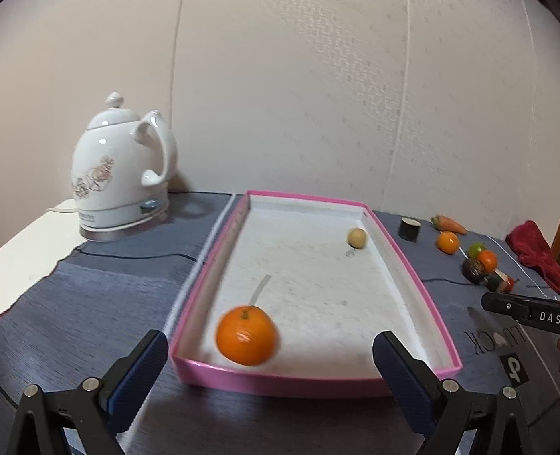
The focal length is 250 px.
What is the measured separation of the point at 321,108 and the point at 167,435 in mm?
438

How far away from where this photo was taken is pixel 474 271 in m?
0.256

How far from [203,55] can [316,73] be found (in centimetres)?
18.8

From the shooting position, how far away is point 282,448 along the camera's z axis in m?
0.091

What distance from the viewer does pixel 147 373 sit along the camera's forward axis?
0.242 feet

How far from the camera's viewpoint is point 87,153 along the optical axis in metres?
0.227

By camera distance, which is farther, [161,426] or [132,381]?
[161,426]

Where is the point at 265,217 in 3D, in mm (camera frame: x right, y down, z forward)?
(-20, -14, 356)

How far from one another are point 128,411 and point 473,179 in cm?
60.2

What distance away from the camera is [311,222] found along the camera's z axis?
35.6 centimetres

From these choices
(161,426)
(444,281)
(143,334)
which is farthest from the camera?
(444,281)

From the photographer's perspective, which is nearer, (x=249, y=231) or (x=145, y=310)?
(x=145, y=310)

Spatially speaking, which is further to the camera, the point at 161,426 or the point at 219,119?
the point at 219,119

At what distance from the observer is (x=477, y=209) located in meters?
0.425

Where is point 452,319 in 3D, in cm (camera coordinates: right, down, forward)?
(17.8, 8.6, 19.2)

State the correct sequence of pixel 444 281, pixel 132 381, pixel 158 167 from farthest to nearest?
1. pixel 158 167
2. pixel 444 281
3. pixel 132 381

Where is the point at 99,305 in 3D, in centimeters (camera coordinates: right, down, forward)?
(-15.9, 6.4, 16.5)

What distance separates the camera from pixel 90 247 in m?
0.246

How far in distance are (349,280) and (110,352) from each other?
8.85 inches

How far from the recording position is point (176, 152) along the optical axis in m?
0.257

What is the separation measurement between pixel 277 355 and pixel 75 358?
0.151 m

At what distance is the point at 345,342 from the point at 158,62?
488mm

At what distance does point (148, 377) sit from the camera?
7.3 centimetres
